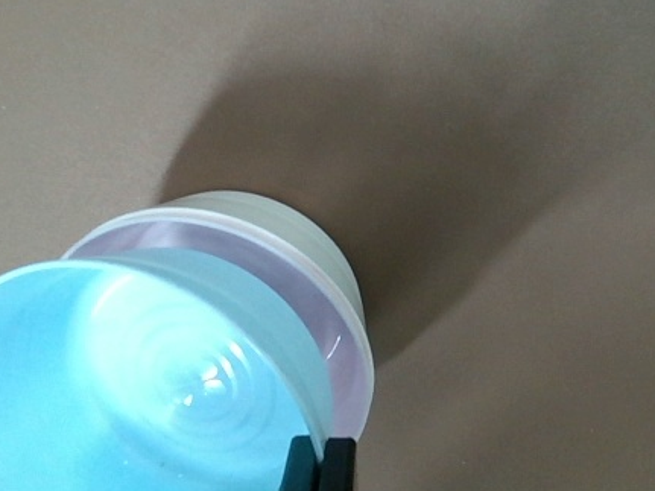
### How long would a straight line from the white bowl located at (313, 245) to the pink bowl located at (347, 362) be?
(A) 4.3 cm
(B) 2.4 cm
A

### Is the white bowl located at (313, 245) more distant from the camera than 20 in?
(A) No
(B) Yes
A

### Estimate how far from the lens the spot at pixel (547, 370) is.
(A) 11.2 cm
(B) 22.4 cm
B

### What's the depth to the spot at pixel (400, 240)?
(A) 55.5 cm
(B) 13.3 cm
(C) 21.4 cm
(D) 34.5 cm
C

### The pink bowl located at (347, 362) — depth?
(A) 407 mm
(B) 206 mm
B

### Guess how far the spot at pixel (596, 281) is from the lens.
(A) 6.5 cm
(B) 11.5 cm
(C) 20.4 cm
C

